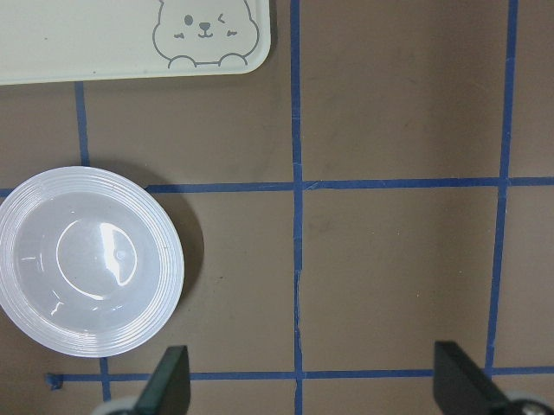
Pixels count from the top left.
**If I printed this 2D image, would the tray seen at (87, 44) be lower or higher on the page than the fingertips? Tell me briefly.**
In the 2D image, the tray seen at (87, 44) appears higher than the fingertips.

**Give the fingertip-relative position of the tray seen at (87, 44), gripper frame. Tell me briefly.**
Looks like 22.4 cm left, 20.6 cm up and 30.8 cm forward.

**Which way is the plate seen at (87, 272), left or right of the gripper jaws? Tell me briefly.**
Left, judging by the image.

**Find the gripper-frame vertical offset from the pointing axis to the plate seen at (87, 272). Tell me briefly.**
The gripper should go 5.6 cm down.

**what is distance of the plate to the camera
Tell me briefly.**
About 48.3 cm.

